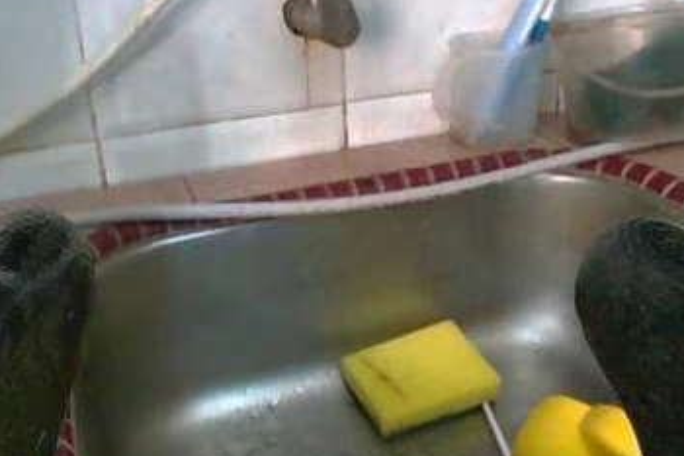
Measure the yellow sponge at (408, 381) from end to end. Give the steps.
Actual span ≈ 9.5 cm
Edges: (359, 399), (481, 356)
Span in pixels = √((481 − 359)² + (399 − 356)²) = 129 px
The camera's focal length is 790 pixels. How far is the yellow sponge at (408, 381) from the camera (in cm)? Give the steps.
Distance = focal length × actual span / span in pixels = 790 × 9.5 / 129 = 58.2 cm
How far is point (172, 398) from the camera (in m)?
0.535
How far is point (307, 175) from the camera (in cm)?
58.5
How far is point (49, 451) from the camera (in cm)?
8.9
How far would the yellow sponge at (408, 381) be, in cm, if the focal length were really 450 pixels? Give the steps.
Distance = focal length × actual span / span in pixels = 450 × 9.5 / 129 = 33.1 cm
